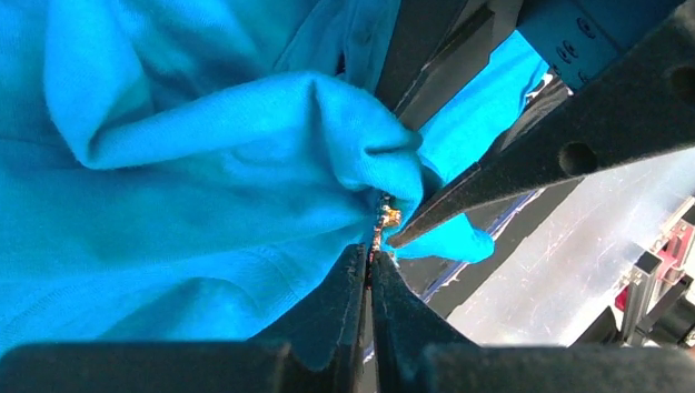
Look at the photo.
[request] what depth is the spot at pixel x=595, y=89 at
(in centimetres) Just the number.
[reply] 9
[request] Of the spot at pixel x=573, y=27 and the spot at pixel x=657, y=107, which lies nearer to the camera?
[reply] spot at pixel x=657, y=107
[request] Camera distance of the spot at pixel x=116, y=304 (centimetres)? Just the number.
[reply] 18
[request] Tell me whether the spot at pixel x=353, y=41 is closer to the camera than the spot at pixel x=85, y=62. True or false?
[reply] False
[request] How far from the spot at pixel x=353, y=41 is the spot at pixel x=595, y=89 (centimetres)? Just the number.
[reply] 10
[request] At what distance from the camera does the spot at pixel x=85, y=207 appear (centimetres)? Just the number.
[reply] 13
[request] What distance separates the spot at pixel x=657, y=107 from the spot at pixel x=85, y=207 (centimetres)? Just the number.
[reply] 13
